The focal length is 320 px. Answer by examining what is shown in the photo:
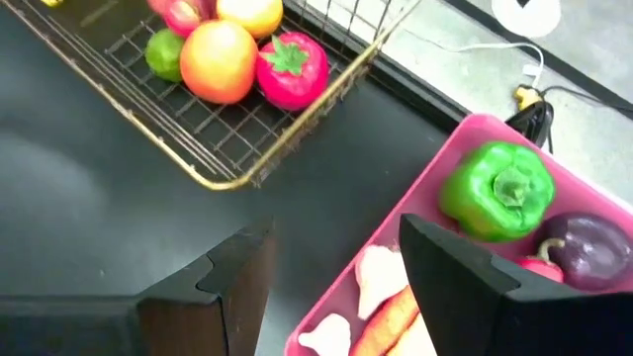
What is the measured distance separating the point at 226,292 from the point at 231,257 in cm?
1.2

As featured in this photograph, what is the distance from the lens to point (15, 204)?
0.993ft

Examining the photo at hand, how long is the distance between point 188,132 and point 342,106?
16.3cm

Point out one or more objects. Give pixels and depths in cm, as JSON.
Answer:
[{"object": "purple eggplant", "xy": [586, 250], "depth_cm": 24.6}, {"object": "carrot", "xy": [386, 324], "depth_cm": 25.9}, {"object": "orange fruit", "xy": [219, 61], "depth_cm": 27.9}, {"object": "green pepper", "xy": [497, 191], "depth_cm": 24.1}]

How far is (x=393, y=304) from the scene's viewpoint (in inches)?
10.38

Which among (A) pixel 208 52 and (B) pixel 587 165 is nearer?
(A) pixel 208 52

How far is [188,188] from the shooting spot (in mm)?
313

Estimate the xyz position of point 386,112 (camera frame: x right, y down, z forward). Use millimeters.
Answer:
(76, -69, 343)

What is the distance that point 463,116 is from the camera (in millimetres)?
324

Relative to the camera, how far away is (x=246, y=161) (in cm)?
32.2

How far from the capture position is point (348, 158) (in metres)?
0.327

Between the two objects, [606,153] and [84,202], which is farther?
[606,153]

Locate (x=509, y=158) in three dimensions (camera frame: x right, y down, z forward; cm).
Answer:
(15.0, -1.4, 24.6)

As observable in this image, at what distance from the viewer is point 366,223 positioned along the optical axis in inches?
12.15

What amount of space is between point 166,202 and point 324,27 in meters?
0.245

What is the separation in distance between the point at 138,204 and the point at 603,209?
40.2cm

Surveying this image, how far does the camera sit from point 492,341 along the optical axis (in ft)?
0.201

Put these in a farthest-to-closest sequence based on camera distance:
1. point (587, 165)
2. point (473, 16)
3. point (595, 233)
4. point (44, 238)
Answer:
point (473, 16) > point (587, 165) > point (44, 238) > point (595, 233)
